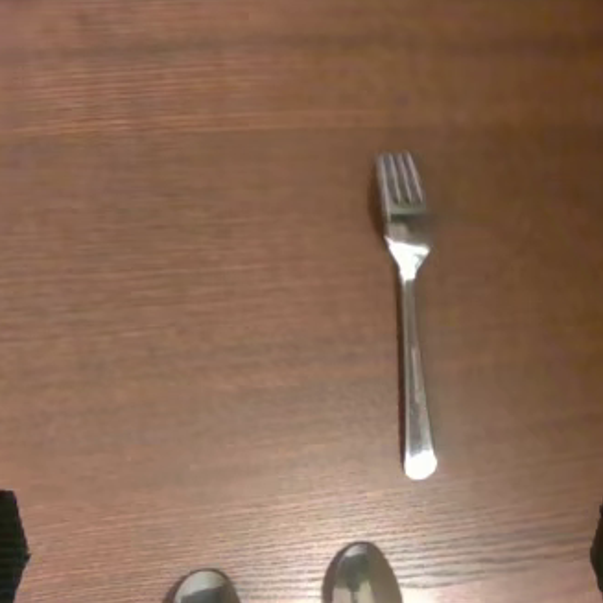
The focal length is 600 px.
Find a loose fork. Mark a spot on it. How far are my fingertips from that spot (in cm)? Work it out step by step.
Where the fingertips would meet: pixel (301, 521), depth ≈ 9.5 cm
Loose fork: pixel (406, 314), depth ≈ 34.5 cm
Ahead = object depth - fingertip depth = 34.5 - 9.5 = 25.0 cm
Right of the fingertips ≈ 6.0 cm
Down from the fingertips ≈ -2.8 cm
Total distance = sqrt(ahead^2 + right^2 + down^2) = sqrt(25.0^2 + 6.0^2 + (-2.8)^2) = 25.9 cm
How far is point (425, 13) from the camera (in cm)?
34.5
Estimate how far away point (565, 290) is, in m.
0.370
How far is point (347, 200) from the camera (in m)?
0.337
